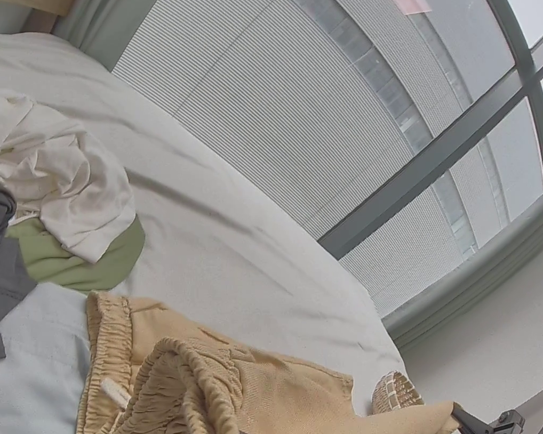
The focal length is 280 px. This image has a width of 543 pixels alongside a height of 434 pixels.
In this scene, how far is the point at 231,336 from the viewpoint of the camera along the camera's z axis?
1.082 ft

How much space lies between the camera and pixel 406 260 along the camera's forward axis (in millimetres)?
1601

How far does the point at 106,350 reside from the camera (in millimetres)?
154

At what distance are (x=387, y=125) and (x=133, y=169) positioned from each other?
127.1cm

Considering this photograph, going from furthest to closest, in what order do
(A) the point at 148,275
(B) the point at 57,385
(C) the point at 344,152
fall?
(C) the point at 344,152, (A) the point at 148,275, (B) the point at 57,385

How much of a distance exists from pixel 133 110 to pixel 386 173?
124.4cm

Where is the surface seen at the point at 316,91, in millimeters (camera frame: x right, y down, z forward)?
(204, -544, 1209)

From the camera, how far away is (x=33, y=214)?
0.201 meters

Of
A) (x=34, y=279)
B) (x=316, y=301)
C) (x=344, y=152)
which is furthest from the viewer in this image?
(x=344, y=152)

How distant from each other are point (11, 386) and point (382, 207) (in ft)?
5.038

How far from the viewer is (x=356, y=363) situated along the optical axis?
0.617m

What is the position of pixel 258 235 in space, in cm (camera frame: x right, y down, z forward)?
(-3.0, 4.4, 68.6)

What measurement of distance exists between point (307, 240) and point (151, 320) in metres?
1.010

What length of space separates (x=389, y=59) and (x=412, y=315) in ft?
4.756

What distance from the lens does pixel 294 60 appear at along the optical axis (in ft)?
3.718

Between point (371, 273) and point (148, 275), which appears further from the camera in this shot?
point (371, 273)

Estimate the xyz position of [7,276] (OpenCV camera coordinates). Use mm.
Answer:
(-182, 31, 135)

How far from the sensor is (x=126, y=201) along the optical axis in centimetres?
32.7

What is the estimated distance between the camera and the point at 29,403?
94mm

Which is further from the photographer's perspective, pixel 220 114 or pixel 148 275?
pixel 220 114

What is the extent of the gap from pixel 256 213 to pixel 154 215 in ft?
1.461

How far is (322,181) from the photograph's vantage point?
4.618 ft

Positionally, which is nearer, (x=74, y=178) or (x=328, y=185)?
(x=74, y=178)
